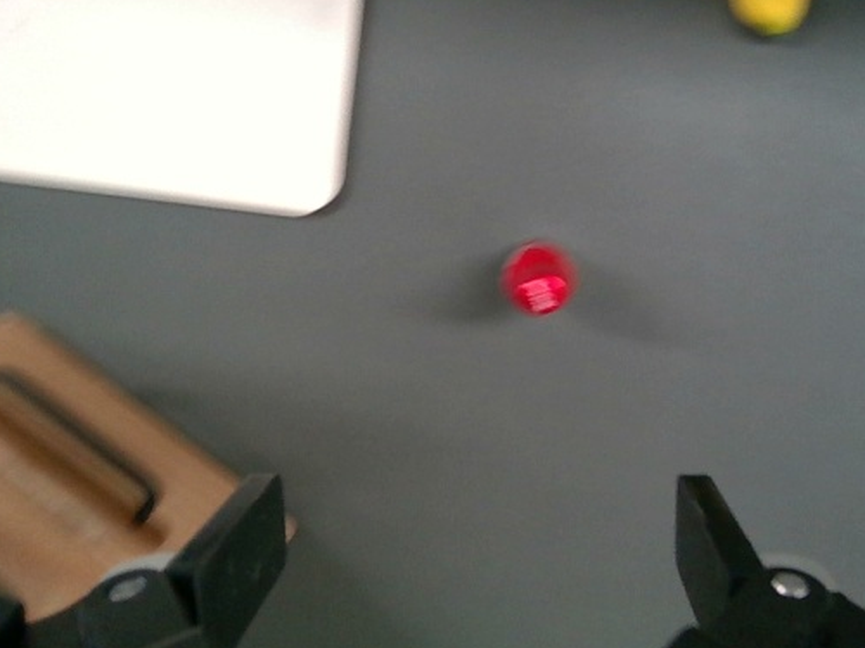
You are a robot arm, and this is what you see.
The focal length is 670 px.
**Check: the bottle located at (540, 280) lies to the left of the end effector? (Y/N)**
N

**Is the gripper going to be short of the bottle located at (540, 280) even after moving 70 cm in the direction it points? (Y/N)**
N

